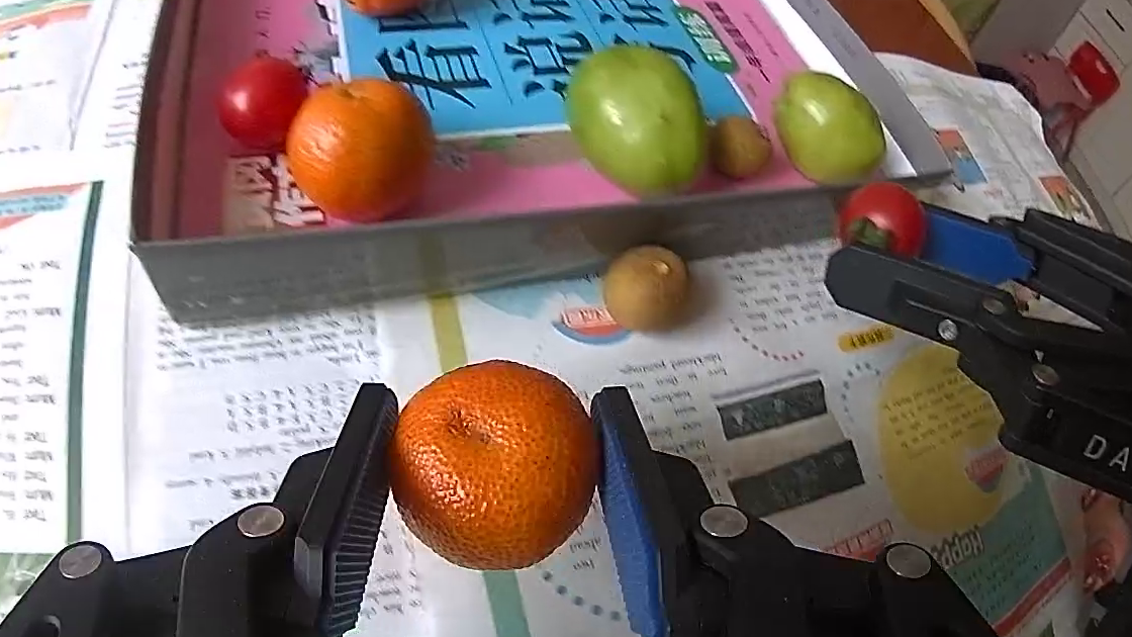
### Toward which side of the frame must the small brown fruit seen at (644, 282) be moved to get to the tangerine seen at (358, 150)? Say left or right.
left

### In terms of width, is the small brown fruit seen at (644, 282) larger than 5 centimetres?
no

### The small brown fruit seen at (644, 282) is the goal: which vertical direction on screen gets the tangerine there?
down

